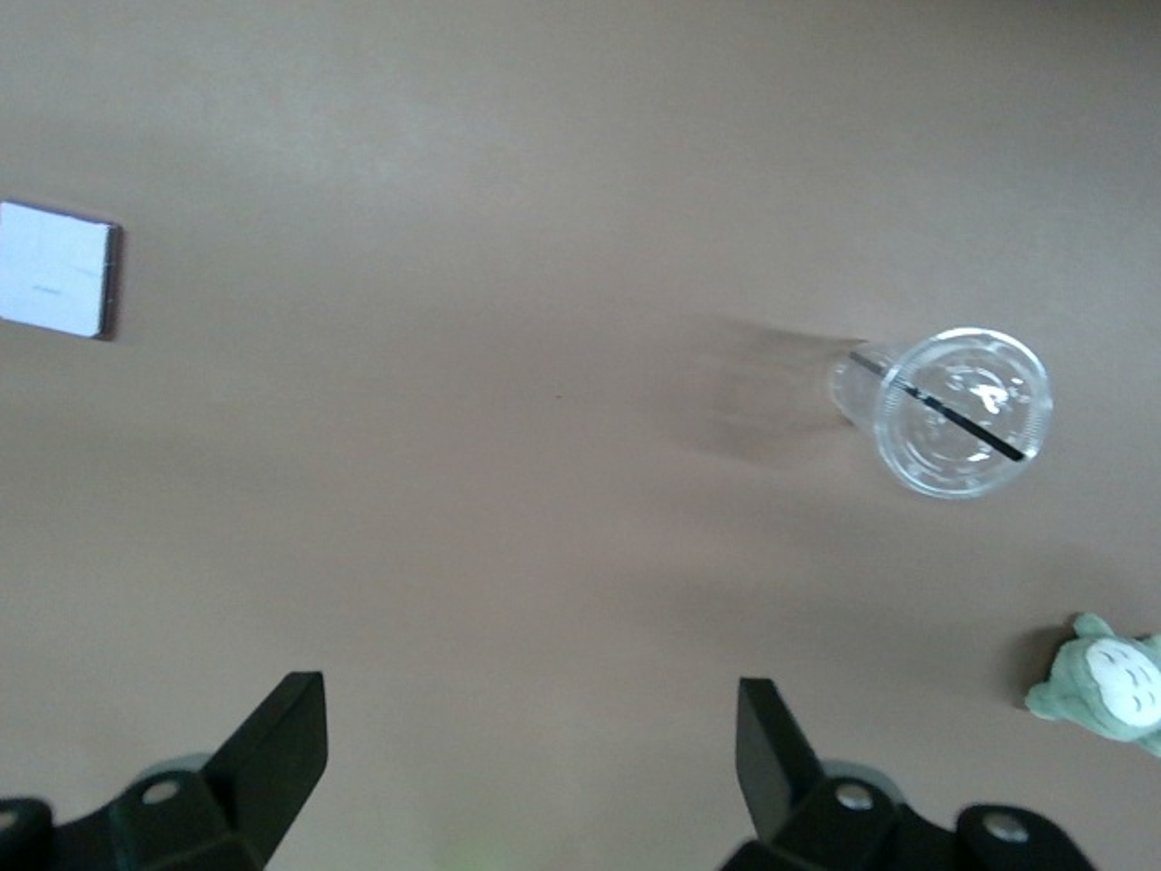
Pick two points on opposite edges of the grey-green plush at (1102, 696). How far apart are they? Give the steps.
True span ≈ 7.6 cm
Endpoints: (1091, 732), (1122, 637)
Apparent span = √((1122 − 1091)² + (732 − 637)²) = 100 px
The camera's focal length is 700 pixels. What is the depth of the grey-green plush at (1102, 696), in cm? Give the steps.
Depth = focal length × true span ÷ apparent span = 700 × 7.6 ÷ 100 = 53.2 cm
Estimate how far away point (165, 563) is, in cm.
57.0
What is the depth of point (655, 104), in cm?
49.1
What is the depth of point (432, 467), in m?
0.549
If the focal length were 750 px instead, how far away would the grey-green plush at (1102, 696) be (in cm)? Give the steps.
Depth = focal length × true span ÷ apparent span = 750 × 7.6 ÷ 100 = 57.0 cm
